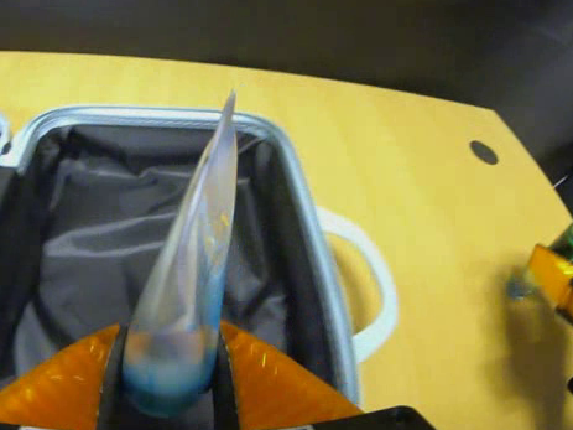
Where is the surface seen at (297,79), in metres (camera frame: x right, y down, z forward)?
(0.023, -0.217, 0.543)

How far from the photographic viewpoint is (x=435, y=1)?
1.539 ft

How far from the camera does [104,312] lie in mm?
244

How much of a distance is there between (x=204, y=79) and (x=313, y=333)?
0.395 m

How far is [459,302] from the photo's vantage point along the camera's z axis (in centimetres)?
35.9

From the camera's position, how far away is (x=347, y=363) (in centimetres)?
21.0

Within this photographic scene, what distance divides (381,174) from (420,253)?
118 millimetres

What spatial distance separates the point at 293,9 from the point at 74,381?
0.513 metres

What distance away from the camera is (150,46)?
0.464 m

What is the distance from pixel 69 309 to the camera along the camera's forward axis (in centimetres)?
23.4

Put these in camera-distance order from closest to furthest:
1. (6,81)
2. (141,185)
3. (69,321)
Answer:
(69,321) < (141,185) < (6,81)

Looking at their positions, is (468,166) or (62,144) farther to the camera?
(468,166)

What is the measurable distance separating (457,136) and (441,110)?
7.2 cm

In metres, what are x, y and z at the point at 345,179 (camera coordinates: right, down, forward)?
(0.065, -0.042, 0.427)

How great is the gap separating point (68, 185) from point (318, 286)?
0.737 feet

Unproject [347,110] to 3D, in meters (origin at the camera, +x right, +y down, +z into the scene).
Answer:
(0.088, -0.156, 0.522)

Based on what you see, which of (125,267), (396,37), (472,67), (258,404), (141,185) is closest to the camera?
(258,404)

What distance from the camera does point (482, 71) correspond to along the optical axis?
600 mm

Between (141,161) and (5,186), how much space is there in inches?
5.21

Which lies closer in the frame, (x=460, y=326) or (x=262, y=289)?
(x=262, y=289)

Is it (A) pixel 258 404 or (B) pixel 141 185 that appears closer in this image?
(A) pixel 258 404

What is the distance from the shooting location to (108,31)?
1.406ft

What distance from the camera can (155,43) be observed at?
0.462 meters
